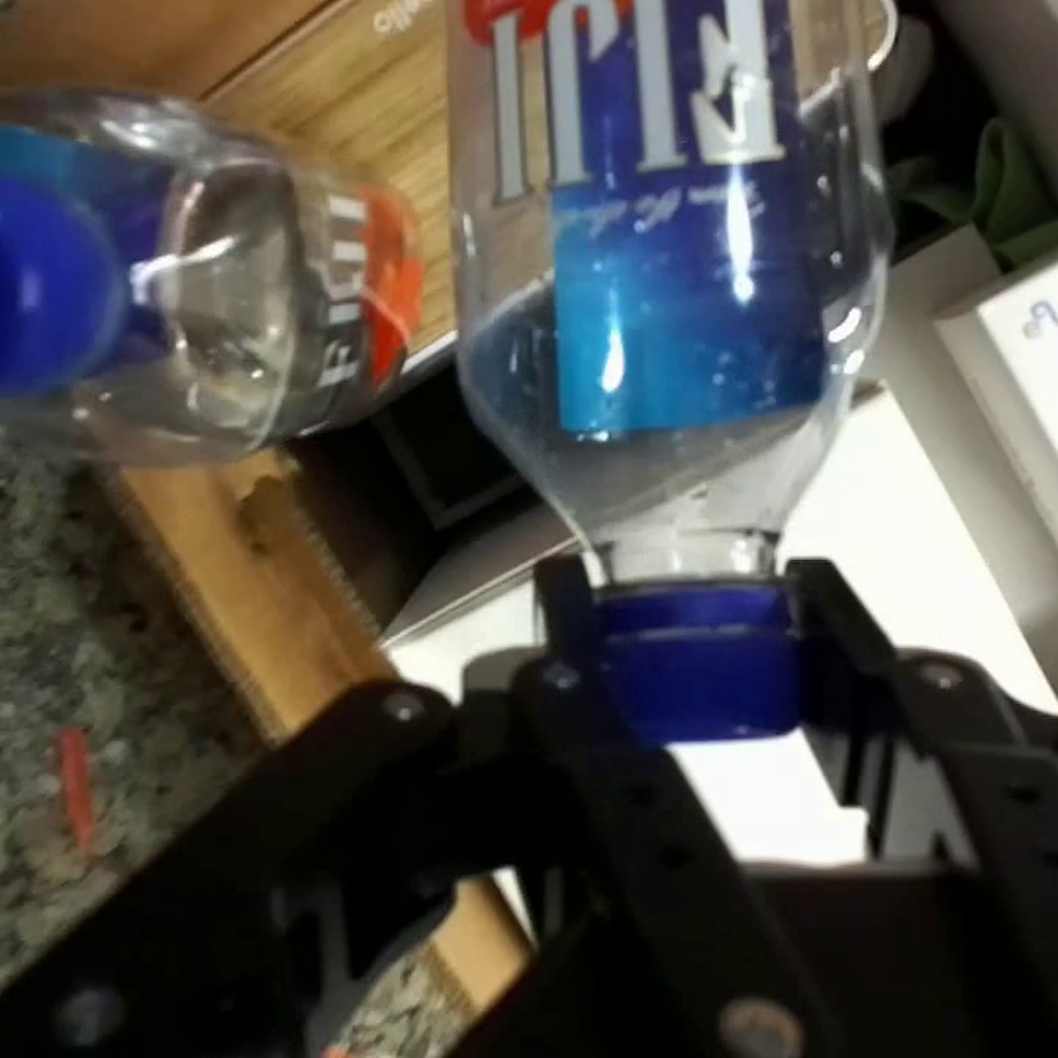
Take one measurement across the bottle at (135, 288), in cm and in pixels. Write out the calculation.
Actual size ≈ 6.3 cm
Edges: (70, 447), (207, 117)
Apparent size = √((207 - 70)² + (447 - 117)²) = 357 px
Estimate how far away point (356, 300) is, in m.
0.23
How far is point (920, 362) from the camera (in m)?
0.29
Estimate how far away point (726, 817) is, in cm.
27.3
